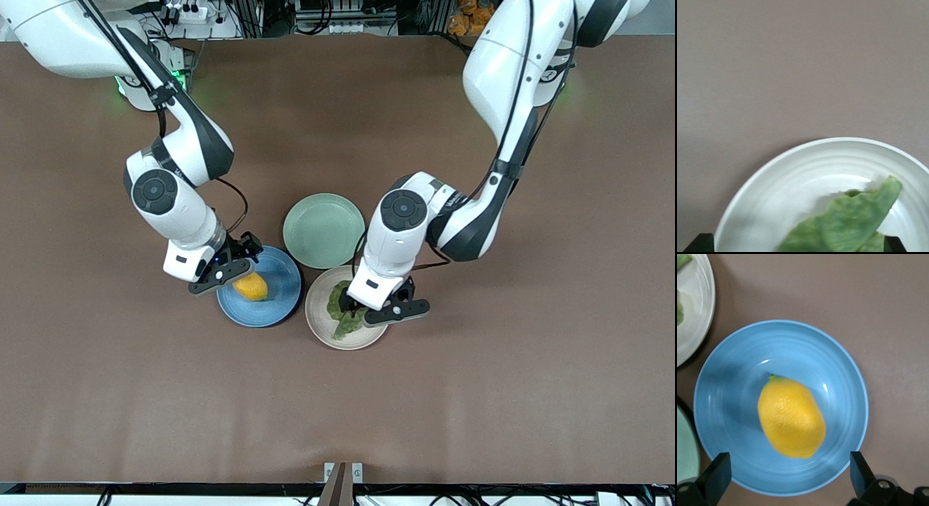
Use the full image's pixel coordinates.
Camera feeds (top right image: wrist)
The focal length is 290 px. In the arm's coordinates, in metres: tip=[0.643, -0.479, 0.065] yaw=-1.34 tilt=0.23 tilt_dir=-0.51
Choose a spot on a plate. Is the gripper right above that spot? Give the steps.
Plate: at (771, 197)
Spot straight below the gripper: (792, 227)
Gap right in the picture ≈ -0.015 m
Gap up in the picture ≈ 0.023 m
Picture right, in the arm's axes = (cos(yaw), sin(yaw)) = (cos(-1.34), sin(-1.34)) = (0.229, -0.973)
Picture up, in the arm's axes = (-sin(yaw), cos(yaw)) = (0.973, 0.229)
Move = gap right * picture right + gap up * picture up = -0.015 * (0.229, -0.973) + 0.023 * (0.973, 0.229) = (0.019, 0.020) m
Goal = tip + move = (0.643, -0.479) + (0.019, 0.020) = (0.662, -0.459) m
Length of the move = sqrt(0.019^2 + 0.020^2) = 0.028 m
Lined up (within 0.02 m)? 0.028 >= 0.02, so no
